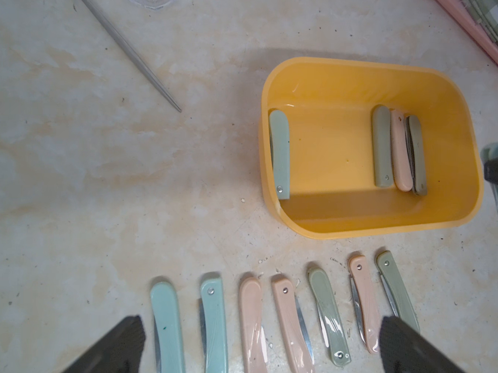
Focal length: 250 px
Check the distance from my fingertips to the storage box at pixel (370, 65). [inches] About 10.2 inches.
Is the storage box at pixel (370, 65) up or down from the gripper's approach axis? Up.
